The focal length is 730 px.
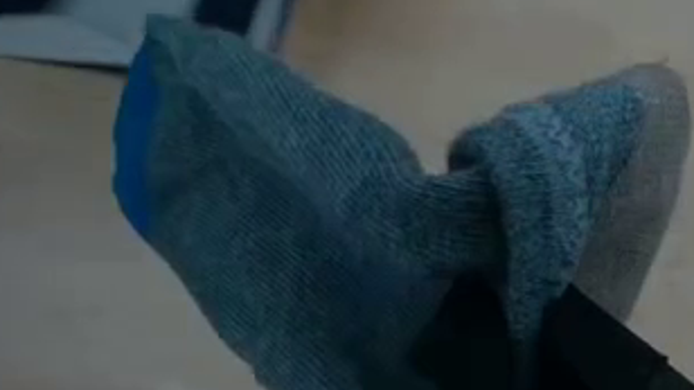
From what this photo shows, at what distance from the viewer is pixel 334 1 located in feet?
1.167

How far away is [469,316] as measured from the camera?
0.084 meters

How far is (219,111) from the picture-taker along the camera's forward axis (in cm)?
13.0

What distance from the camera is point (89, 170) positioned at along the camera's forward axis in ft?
1.226

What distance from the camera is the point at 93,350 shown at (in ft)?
1.183

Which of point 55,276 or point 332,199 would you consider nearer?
point 332,199

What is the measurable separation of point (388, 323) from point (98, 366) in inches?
10.98

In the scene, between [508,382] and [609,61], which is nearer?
[508,382]

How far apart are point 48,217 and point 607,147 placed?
329 mm

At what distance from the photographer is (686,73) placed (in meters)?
0.314

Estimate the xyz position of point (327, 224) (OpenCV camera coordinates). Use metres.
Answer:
(-0.003, 0.005, 0.118)

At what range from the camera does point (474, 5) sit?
340mm

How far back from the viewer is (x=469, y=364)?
0.236ft

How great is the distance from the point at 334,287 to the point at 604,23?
25.6 centimetres

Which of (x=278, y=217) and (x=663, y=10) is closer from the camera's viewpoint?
(x=278, y=217)

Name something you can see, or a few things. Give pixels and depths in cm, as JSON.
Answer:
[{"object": "small grey-blue sock", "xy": [368, 246], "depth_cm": 11.3}]

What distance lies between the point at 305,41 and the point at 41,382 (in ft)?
0.664

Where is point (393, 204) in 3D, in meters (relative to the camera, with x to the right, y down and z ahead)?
(0.007, 0.001, 0.107)
